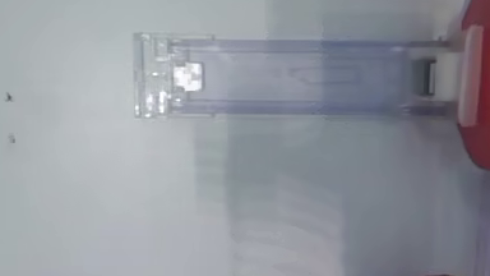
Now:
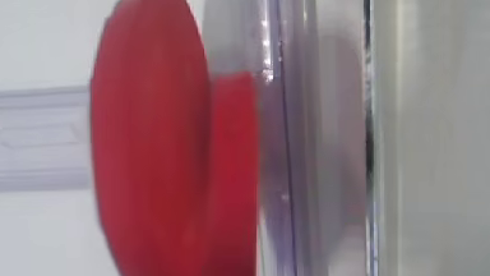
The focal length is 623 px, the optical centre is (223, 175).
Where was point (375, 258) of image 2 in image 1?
out of view
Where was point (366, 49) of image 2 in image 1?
out of view
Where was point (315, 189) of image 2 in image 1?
out of view
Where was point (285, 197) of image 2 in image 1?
out of view
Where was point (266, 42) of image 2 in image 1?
out of view
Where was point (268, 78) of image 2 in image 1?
out of view
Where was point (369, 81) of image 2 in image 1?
out of view
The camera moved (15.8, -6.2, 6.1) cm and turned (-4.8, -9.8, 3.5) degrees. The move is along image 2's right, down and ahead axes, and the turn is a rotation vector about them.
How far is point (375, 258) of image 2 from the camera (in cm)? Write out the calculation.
Match in image 1: out of view, so can't triangulate
Estimated depth: about 20.4 cm
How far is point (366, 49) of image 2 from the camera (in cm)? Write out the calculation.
Match in image 1: out of view, so can't triangulate
Estimated depth: about 18.6 cm
